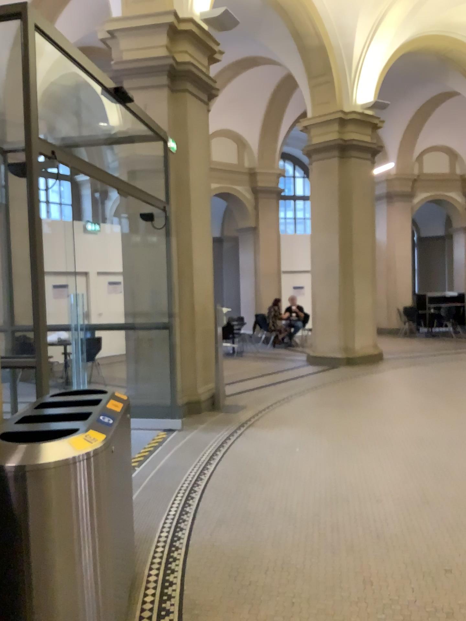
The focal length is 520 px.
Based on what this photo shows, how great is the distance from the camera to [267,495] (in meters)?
3.86

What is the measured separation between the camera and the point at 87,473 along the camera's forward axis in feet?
6.30

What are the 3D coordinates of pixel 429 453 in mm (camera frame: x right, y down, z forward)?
(1722, 1276, 4617)

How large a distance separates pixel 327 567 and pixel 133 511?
4.64 ft

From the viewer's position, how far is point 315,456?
15.3 feet

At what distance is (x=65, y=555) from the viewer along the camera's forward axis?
1.85 m

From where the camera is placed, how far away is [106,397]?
106 inches

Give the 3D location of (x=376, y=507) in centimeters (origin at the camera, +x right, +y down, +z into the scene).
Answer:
(98, 136, 360)

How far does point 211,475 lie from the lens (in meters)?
4.28

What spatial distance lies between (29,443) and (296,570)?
1.70 meters

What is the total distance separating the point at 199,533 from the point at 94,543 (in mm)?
1445

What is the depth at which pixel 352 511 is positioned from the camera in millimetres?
3535

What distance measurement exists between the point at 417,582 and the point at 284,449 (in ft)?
7.30

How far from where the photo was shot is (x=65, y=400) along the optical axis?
103 inches

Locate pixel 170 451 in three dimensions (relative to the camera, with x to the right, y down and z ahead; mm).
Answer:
(-601, 1338, 4922)

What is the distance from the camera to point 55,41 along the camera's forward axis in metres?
3.47
